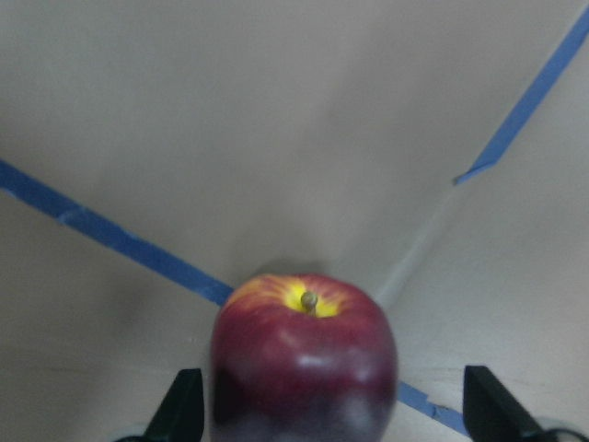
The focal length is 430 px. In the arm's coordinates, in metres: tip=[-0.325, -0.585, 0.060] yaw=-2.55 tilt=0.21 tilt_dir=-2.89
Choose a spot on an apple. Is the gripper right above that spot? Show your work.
Apple: at (304, 352)
Spot straight below the gripper: (323, 363)
Gap right in the picture ≈ -0.007 m
Gap up in the picture ≈ 0.004 m
Picture right, in the arm's axes = (cos(yaw), sin(yaw)) = (cos(-2.55), sin(-2.55)) = (-0.830, -0.558)
Picture up, in the arm's axes = (-sin(yaw), cos(yaw)) = (0.558, -0.830)
Move = gap right × picture right + gap up × picture up = -0.007 × (-0.830, -0.558) + 0.004 × (0.558, -0.830) = (0.008, 0.001) m
New position = tip + move = (-0.325, -0.585) + (0.008, 0.001) = (-0.317, -0.584) m
Distance to move = √(0.008² + 0.001²) = 0.008 m
Lined up (within 0.02 m)? 0.008 < 0.02, so yes
